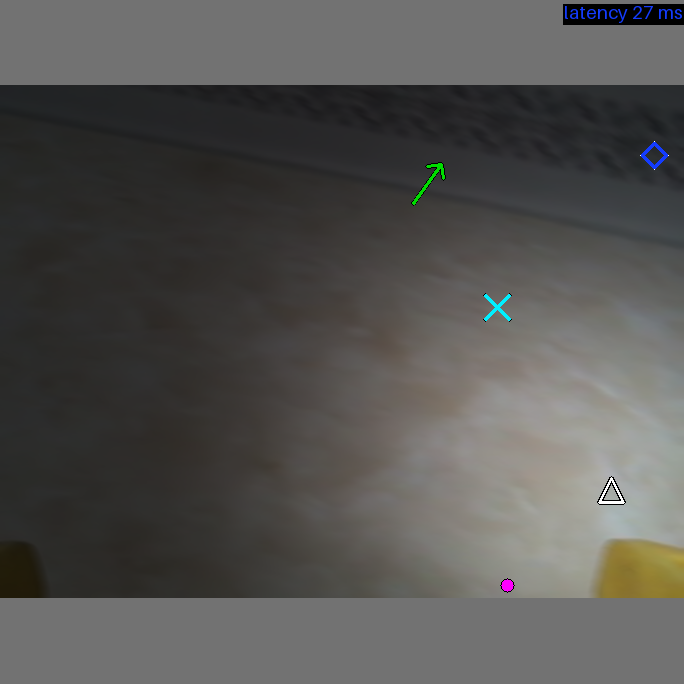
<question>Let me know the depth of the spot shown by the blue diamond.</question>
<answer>Roughly 21.1 inches.</answer>
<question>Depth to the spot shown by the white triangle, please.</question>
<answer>Looks like 13.2 inches.</answer>
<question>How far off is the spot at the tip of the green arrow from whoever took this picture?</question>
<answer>22.8 inches from the camera.</answer>
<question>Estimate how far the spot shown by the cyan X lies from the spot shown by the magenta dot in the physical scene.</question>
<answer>Close to 8.9 inches.</answer>
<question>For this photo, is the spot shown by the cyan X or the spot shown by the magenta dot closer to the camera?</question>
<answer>Looks like the spot shown by the magenta dot.</answer>
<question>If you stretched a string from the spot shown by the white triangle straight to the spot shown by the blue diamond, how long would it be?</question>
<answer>Estimated: 13.9 inches.</answer>
